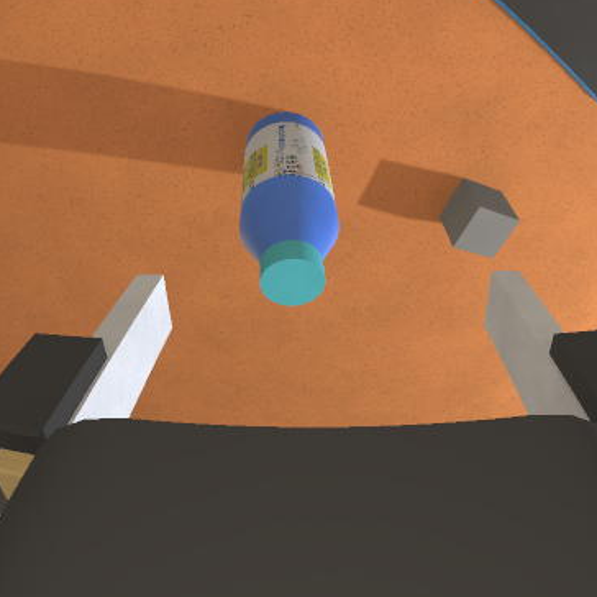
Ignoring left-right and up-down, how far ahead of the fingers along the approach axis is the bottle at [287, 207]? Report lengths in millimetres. 91 millimetres
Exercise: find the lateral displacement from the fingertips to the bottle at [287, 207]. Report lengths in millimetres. left by 19 millimetres
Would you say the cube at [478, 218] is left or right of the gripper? right
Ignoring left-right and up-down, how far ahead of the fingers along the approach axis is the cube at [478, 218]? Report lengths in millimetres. 179 millimetres
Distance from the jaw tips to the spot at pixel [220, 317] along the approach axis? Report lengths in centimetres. 23 centimetres
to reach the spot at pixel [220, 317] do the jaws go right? no
